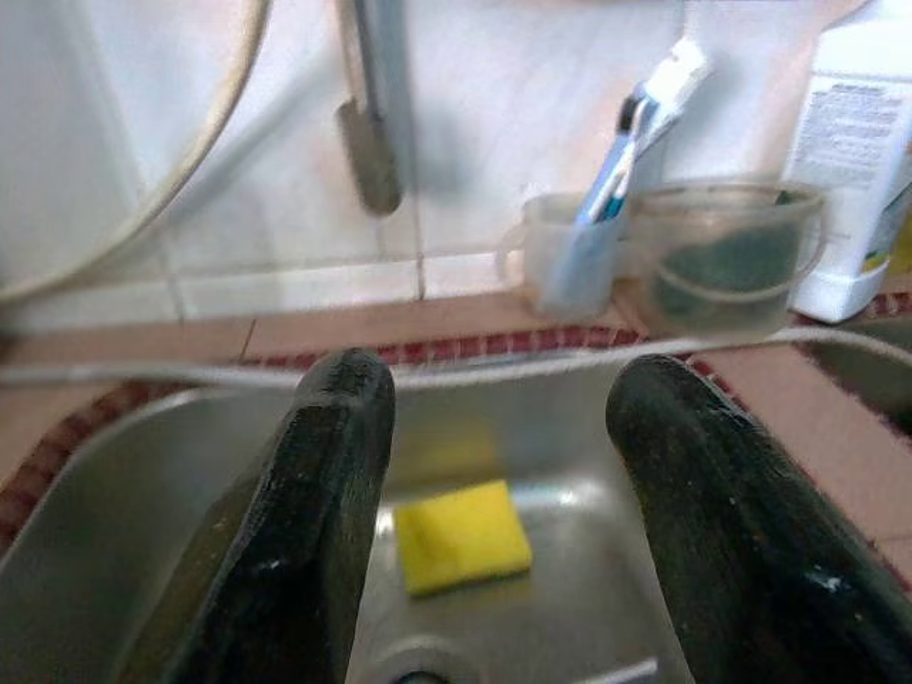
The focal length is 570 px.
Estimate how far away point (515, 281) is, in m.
0.451
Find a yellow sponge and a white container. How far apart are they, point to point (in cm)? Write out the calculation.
Yellow sponge: pixel (463, 535), depth ~ 42.5 cm
White container: pixel (850, 150), depth ~ 36.4 cm
Offset in the image plane ~ 36.6 cm
Depth offset = 42.5 - 36.4 = 6.1 cm
Distance = sqrt(offset in the image plane**2 + depth offset**2) = sqrt(36.6**2 + 6.1**2) = 37.1 cm
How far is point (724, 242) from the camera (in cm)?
34.6
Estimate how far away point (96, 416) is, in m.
0.357
